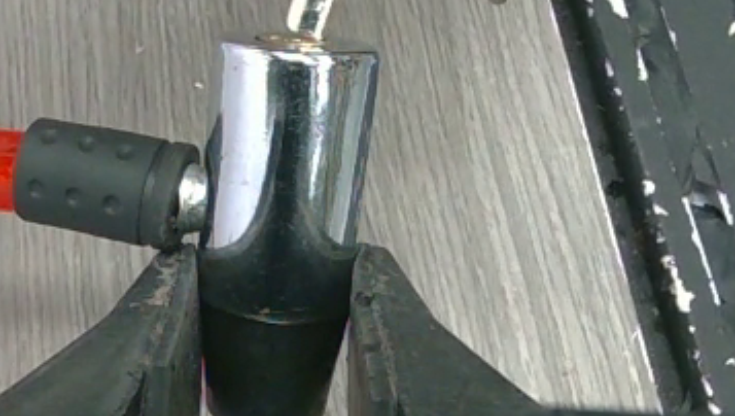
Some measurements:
Out of pixel (97,23) and pixel (250,225), which one is the farther away?
pixel (97,23)
Let me know the depth of pixel (122,326). Answer in cm.
10.4
Along the viewing direction, how far away is pixel (453,3) (cm)?
26.5
